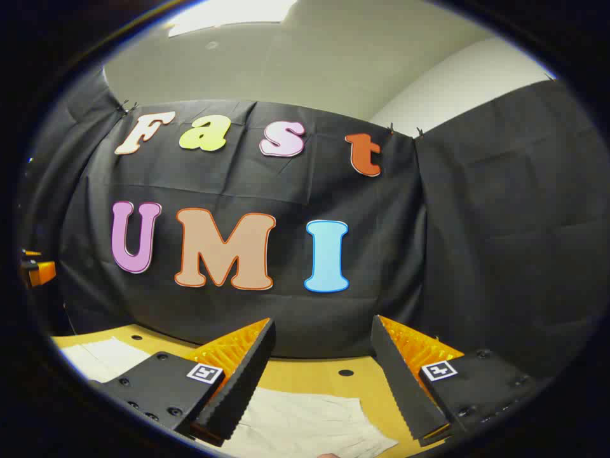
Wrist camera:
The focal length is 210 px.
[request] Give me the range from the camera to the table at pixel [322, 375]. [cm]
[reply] 51.8 cm.
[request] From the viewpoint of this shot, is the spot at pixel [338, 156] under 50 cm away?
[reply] No.
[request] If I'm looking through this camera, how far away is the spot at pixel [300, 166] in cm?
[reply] 74.7 cm.
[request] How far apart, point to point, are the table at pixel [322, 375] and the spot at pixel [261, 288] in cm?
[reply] 40.8 cm.
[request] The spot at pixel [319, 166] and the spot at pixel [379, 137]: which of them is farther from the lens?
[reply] The spot at pixel [379, 137].
